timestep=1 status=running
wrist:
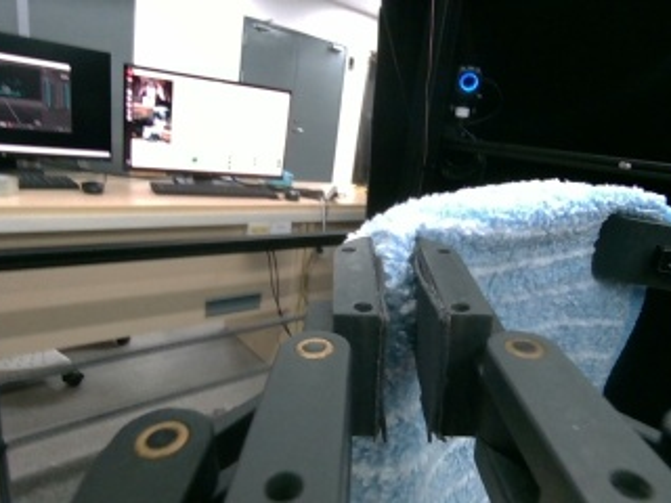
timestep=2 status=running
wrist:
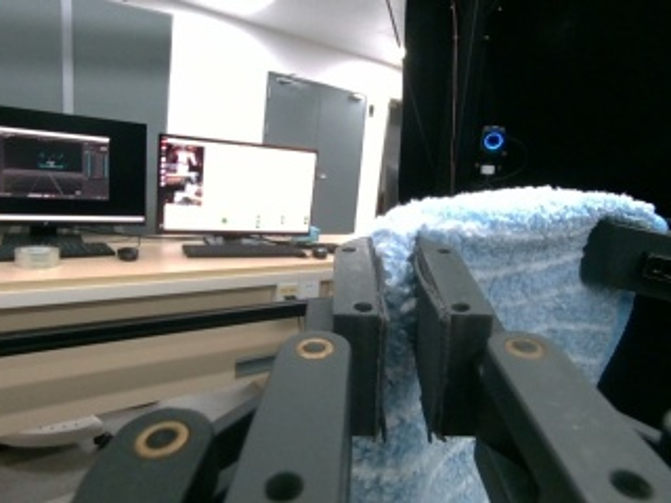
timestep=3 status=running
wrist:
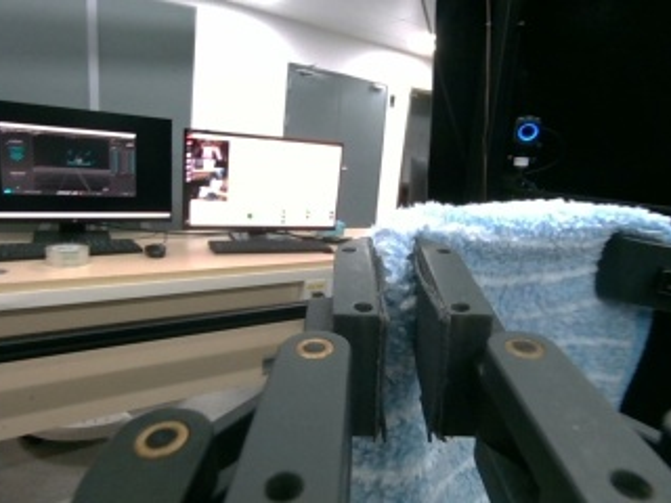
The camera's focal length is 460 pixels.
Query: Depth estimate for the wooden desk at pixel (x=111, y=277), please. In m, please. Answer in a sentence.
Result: The depth is 1.2 m.
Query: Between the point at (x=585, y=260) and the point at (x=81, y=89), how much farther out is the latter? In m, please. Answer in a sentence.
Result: I'd say 1.4 m.
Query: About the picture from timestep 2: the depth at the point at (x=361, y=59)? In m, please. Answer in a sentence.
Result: It's 5.2 m away.
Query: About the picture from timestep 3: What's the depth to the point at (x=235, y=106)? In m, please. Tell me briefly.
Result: 4.3 m from the camera.
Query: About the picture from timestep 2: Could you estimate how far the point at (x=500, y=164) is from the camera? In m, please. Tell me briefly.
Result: 1.5 m.
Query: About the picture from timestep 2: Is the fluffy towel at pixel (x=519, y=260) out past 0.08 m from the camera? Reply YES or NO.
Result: YES.
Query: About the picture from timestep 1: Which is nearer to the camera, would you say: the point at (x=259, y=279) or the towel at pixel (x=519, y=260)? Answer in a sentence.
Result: It looks like the towel at pixel (x=519, y=260) is nearer.
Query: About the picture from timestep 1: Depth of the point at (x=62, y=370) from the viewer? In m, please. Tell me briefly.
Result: 1.6 m.
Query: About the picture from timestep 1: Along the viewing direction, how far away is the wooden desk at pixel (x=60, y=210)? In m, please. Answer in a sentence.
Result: Its depth is about 1.2 m.
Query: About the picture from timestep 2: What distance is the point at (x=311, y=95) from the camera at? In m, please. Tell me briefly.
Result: Estimated at 4.9 m.
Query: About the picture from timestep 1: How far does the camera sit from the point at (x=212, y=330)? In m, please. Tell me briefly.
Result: Somewhere near 2.2 m.
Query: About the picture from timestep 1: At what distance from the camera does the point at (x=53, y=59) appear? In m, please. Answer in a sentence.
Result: The point at (x=53, y=59) sits about 1.4 m away.
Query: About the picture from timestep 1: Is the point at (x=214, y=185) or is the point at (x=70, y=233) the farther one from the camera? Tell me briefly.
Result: The point at (x=214, y=185), by depth.
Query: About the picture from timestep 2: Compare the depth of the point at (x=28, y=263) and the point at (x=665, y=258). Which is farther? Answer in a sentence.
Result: The point at (x=28, y=263) is further.
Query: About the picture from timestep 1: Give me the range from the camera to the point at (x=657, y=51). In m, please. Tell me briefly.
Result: Looks like 1.1 m.
